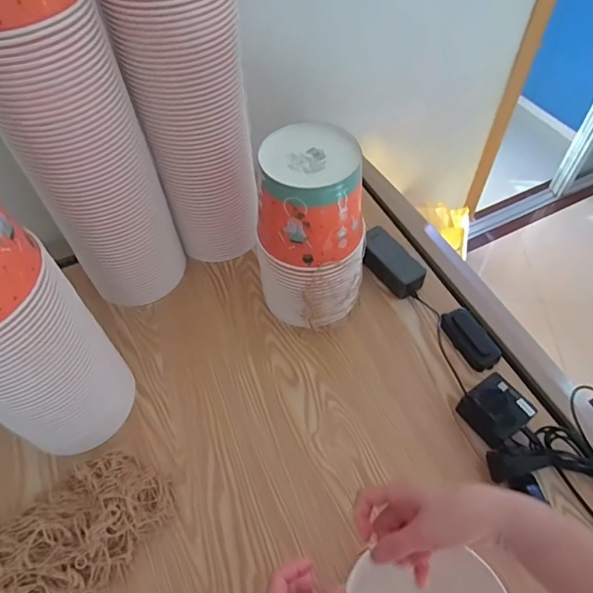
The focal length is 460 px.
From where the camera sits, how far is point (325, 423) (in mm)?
681

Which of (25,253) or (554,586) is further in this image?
(25,253)

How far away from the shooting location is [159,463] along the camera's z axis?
64.6 cm

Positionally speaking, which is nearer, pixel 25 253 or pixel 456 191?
pixel 25 253

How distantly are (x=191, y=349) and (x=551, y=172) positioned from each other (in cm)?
220.5

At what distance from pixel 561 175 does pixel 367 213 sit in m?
1.54

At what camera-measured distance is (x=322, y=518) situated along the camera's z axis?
1.985 feet

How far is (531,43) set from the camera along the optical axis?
1.21 m

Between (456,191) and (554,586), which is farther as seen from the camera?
(456,191)

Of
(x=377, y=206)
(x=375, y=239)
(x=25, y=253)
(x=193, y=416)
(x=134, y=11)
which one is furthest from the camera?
(x=377, y=206)

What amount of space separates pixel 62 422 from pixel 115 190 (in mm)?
316

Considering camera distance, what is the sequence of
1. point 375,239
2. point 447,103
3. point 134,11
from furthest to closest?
point 447,103 → point 375,239 → point 134,11

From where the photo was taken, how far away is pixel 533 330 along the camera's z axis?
5.601 ft

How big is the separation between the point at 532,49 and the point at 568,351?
3.446ft

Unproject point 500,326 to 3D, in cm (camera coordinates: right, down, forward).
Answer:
(33.5, 4.9, 76.0)

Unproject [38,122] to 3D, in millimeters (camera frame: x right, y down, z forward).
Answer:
(-294, -197, 526)

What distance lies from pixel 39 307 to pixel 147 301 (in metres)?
0.29

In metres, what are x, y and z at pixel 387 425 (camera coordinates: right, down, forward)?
(0.133, 0.188, 0.676)

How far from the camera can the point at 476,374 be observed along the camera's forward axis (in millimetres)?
704

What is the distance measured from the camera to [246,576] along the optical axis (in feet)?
1.88

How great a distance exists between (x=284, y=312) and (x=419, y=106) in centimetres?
86.4

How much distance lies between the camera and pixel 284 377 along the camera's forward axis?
72.7cm

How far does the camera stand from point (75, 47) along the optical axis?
50.0 cm
